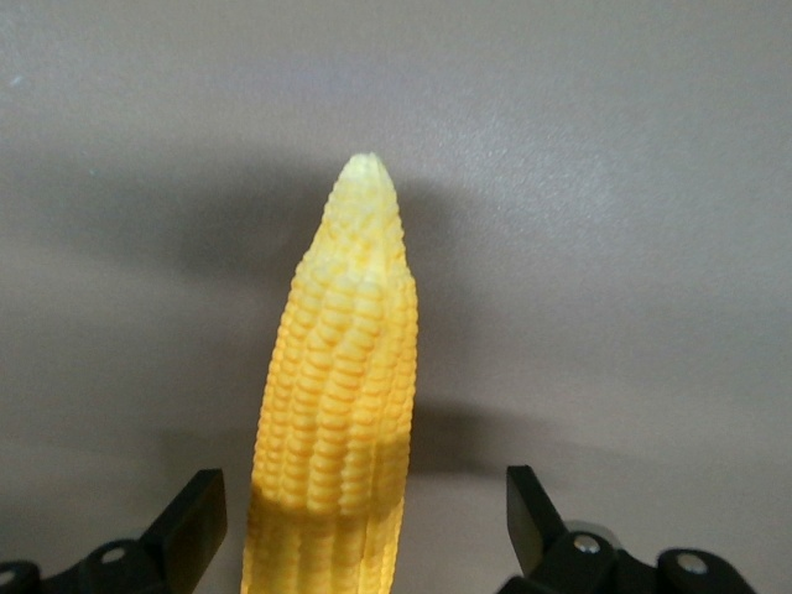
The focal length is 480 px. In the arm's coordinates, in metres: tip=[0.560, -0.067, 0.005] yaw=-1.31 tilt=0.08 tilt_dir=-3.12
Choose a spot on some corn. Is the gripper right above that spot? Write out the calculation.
Corn: pixel (331, 454)
Where the gripper would land: (367, 473)
Error right in the picture ~ -0.006 m
Error up in the picture ~ 0.028 m
Picture right, in the arm's axes = (cos(yaw), sin(yaw)) = (cos(-1.31), sin(-1.31)) = (0.258, -0.966)
Picture up, in the arm's axes = (-sin(yaw), cos(yaw)) = (0.966, 0.258)
Move = error right * picture right + error up * picture up = -0.006 * (0.258, -0.966) + 0.028 * (0.966, 0.258) = (0.025, 0.013) m
Target = tip + move = (0.560, -0.067) + (0.025, 0.013) = (0.585, -0.054) m
Length of the move = sqrt(0.025**2 + 0.013**2) = 0.028 m
Lined up (within 0.02 m)? 0.028 >= 0.02, so no
